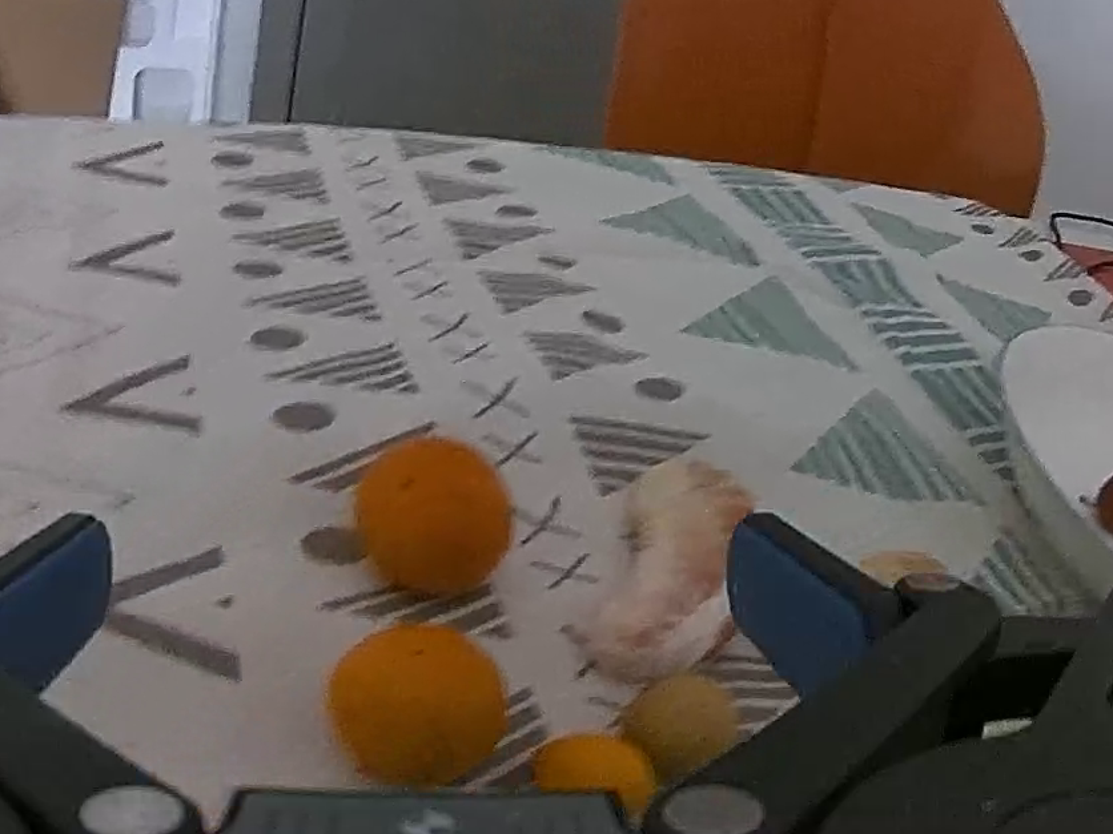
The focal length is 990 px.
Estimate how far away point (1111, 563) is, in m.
0.258
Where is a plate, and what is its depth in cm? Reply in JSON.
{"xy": [1096, 401], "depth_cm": 37.2}
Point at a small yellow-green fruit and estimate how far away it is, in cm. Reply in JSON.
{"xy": [682, 718], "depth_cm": 21.3}
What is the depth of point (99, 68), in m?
1.592
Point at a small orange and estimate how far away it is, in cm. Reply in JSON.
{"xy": [430, 503], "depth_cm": 24.9}
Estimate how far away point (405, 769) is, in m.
0.197
